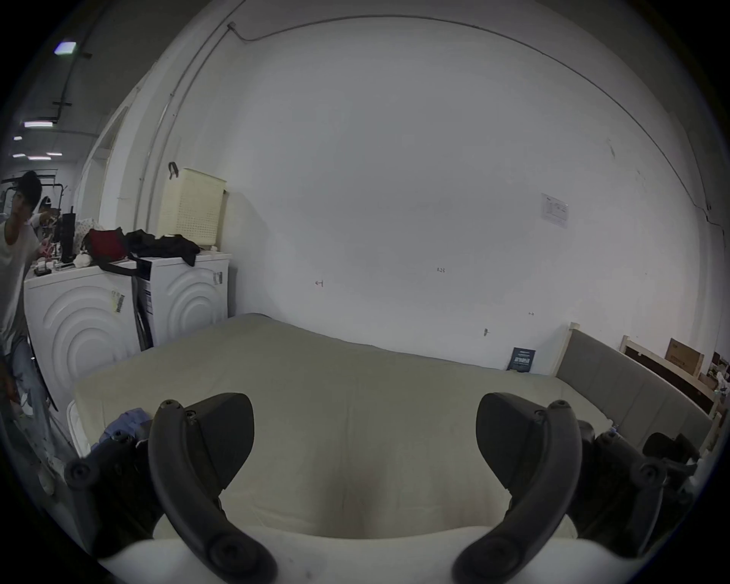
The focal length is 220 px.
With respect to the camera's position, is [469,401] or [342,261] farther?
[342,261]

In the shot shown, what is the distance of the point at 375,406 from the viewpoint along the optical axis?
2.084 ft

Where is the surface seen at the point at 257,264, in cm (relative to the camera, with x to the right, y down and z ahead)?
(-68.3, -17.7, 125.9)

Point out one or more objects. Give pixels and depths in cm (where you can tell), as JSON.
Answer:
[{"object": "person", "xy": [16, 244]}, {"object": "cream basket", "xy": [192, 209], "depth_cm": 94.2}, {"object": "olive-green bed", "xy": [355, 375], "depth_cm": 80.3}, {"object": "crumpled blue-purple cloth", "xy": [126, 421]}]

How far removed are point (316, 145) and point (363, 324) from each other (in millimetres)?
1094

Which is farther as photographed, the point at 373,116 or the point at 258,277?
the point at 258,277

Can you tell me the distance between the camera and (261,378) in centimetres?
64.5

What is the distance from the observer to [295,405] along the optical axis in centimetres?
56.8

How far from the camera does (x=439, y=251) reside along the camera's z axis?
41.57 inches

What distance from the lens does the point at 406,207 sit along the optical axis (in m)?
1.05

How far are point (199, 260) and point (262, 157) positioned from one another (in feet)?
2.57

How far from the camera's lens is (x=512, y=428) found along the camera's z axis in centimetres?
5.7

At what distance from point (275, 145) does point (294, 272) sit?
0.87m

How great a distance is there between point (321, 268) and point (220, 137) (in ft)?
4.72

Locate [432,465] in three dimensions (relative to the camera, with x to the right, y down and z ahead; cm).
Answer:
(17.1, 43.5, 41.4)

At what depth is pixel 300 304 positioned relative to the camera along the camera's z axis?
123.8cm

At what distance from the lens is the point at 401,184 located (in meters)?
1.03

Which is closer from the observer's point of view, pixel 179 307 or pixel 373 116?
pixel 179 307
